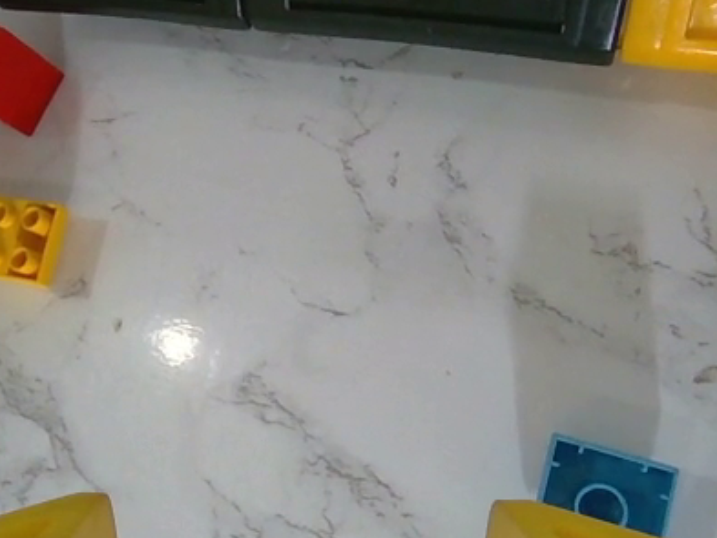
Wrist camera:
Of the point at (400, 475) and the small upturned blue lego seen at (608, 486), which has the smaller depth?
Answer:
The small upturned blue lego seen at (608, 486)
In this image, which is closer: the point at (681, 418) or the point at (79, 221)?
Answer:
The point at (681, 418)
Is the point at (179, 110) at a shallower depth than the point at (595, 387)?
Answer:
No
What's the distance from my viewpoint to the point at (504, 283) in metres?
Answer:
0.235 m
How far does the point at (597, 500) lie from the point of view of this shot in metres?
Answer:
0.196 m
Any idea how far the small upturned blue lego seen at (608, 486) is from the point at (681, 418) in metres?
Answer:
0.036 m
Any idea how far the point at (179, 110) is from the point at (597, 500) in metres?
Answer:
0.202 m
